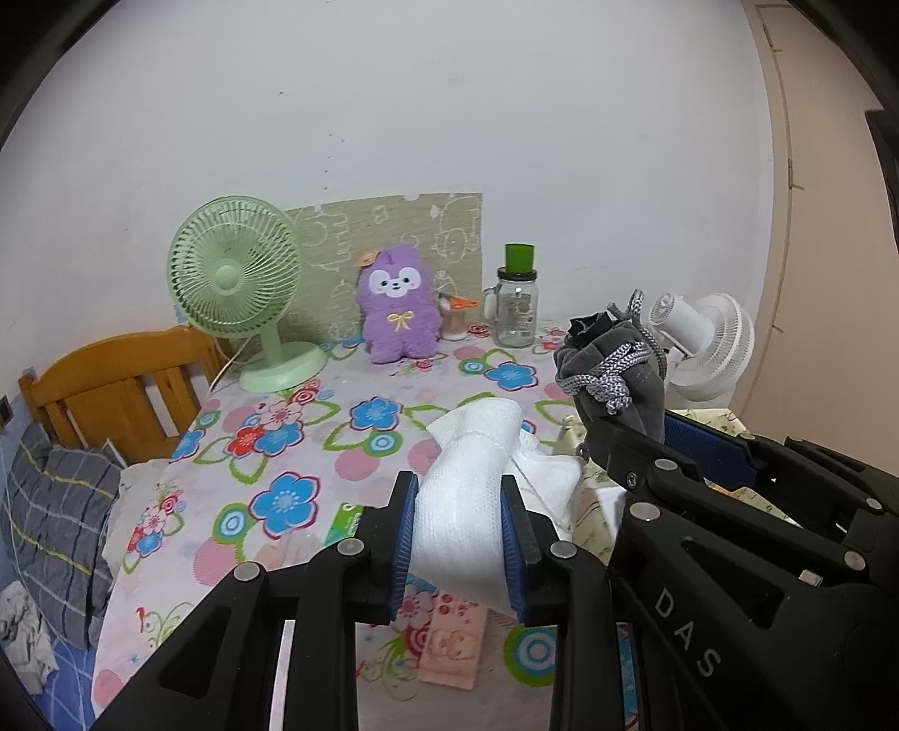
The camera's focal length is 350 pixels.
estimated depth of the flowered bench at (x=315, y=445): 0.41 m
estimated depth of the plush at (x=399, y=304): 0.57 m
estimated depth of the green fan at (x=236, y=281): 0.39 m
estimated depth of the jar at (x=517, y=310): 0.60 m
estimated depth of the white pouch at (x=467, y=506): 0.10 m
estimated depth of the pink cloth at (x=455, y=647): 0.20 m
